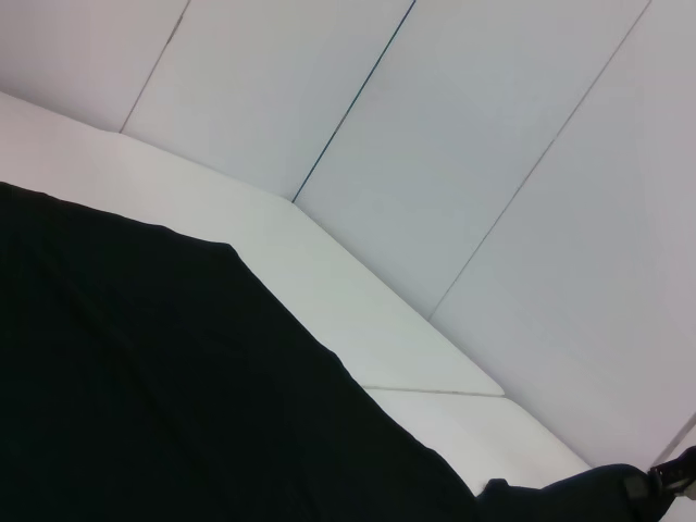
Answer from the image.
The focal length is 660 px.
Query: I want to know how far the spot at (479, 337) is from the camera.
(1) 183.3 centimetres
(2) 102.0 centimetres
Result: (2)
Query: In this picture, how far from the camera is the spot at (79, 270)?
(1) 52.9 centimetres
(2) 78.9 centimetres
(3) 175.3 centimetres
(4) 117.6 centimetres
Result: (1)
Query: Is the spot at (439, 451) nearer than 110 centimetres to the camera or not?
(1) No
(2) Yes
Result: (2)
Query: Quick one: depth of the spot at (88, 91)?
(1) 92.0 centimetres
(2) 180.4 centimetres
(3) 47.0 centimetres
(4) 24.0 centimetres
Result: (1)
